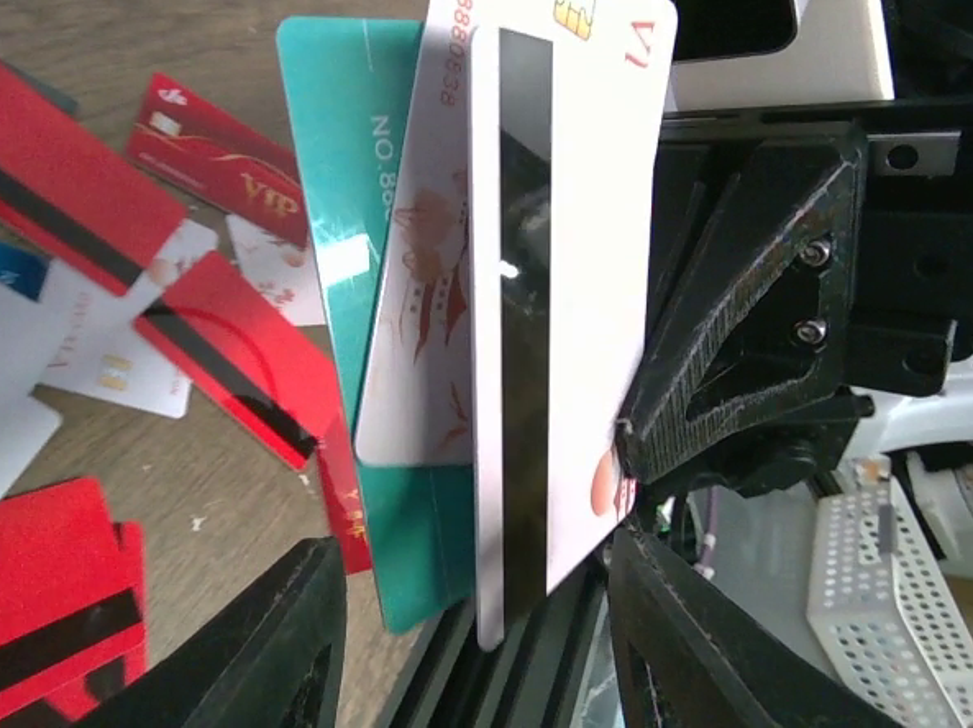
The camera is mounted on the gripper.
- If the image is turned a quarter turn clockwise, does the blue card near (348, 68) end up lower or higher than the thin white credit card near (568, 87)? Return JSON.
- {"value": "higher"}
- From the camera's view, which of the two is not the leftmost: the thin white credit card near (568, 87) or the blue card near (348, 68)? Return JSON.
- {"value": "the thin white credit card"}
